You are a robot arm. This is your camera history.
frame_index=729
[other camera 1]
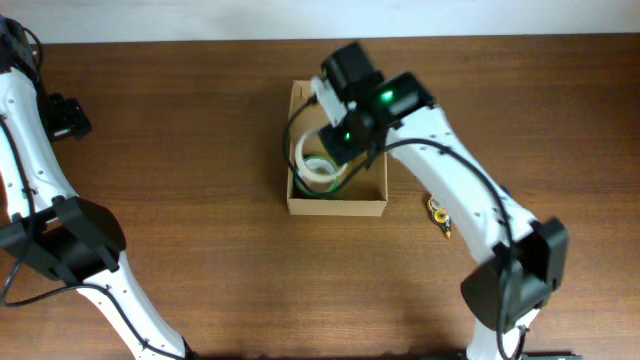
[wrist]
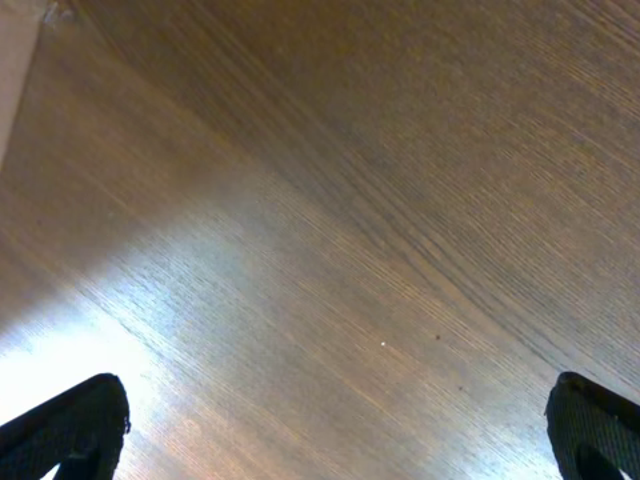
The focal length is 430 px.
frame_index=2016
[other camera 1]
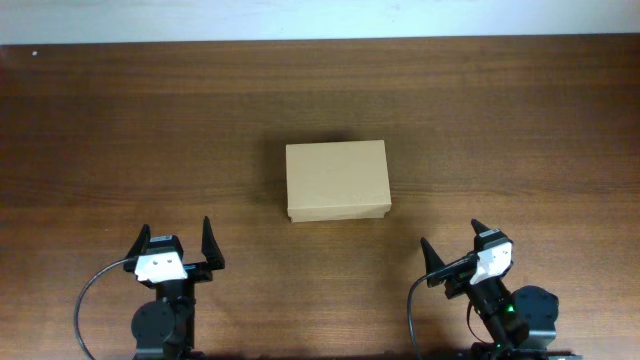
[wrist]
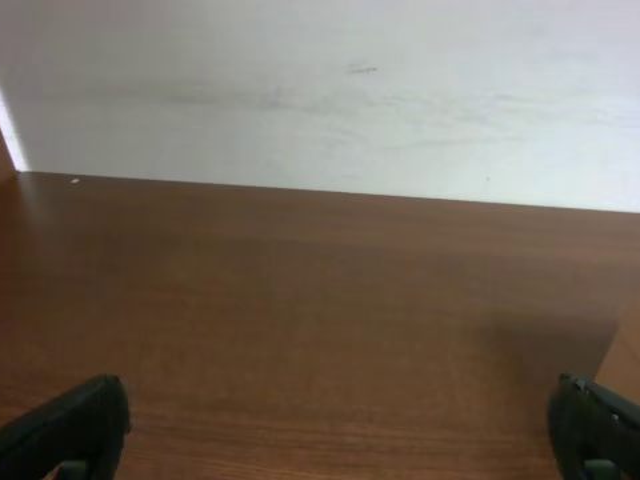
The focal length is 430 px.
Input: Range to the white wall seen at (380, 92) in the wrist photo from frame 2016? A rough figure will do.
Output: About 22 in
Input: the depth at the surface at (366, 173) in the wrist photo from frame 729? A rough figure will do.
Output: About 11 in
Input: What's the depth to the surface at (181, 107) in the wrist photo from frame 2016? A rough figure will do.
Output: About 24 in
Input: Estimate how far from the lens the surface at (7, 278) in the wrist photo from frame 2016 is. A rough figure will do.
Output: About 18 in
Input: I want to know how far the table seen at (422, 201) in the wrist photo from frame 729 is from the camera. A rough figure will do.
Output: About 11 in
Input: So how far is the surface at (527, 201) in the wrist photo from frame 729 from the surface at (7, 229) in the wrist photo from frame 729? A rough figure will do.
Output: About 17 in
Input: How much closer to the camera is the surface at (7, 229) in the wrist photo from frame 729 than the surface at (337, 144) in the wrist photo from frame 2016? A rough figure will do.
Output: 8 in
